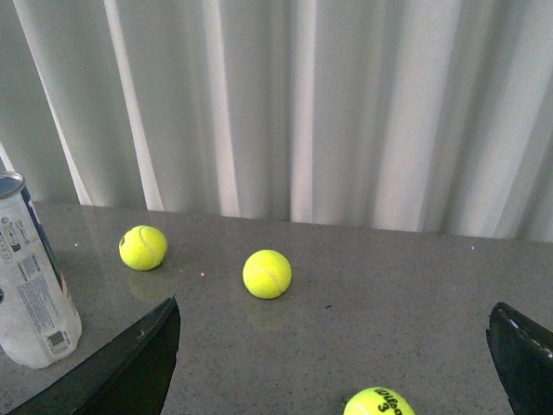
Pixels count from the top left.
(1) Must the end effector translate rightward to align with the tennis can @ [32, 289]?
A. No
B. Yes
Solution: A.
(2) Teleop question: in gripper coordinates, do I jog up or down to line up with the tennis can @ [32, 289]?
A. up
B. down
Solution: B.
